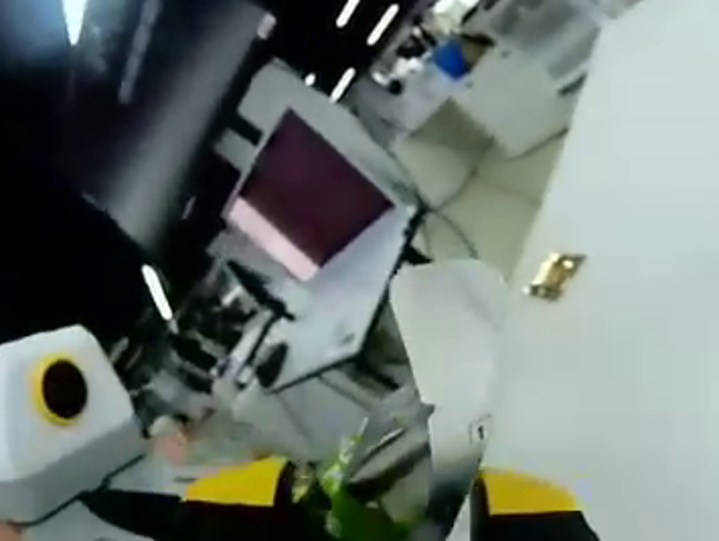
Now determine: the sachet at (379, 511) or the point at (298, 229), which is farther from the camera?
My answer is the point at (298, 229).
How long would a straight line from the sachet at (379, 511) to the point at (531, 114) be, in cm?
Estimated: 279.2 cm.
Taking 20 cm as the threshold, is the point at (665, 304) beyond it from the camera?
Yes.
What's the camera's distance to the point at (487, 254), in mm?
2421 mm, roughly.
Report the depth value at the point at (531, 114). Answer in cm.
It's 243.9 cm away.
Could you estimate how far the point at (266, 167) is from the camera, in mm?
The point at (266, 167) sits about 679 mm away.
